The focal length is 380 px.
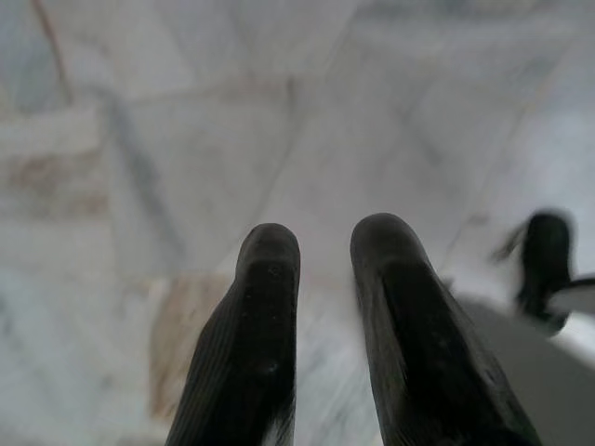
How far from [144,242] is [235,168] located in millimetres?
206

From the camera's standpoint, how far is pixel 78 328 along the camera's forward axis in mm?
718

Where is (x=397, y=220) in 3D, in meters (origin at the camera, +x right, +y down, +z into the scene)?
(0.025, 0.000, 0.098)

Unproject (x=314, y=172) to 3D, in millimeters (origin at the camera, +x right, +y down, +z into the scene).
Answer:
(20, -82, 619)

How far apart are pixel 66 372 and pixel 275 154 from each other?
0.606 metres

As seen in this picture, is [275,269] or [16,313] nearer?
[275,269]

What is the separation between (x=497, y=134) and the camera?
58.8 cm

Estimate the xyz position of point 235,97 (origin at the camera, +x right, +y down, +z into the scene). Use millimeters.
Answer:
(-110, -208, 623)

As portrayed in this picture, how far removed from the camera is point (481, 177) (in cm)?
59.4

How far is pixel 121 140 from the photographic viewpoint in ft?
2.129

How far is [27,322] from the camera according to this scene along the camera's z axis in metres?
0.767

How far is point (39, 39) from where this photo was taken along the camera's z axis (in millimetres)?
690

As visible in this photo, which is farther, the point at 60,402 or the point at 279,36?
the point at 60,402

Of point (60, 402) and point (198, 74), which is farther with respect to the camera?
point (60, 402)

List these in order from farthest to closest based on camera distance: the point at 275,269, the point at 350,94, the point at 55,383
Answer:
the point at 55,383 > the point at 350,94 > the point at 275,269

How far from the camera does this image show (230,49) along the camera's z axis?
0.620 meters

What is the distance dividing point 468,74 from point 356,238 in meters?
0.594

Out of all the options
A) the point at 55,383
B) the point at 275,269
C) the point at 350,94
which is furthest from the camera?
the point at 55,383

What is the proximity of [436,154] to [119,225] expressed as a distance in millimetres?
551

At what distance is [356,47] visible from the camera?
1.974ft

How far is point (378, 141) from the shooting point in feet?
1.990

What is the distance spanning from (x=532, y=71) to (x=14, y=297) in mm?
1043

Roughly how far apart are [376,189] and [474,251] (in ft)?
0.611
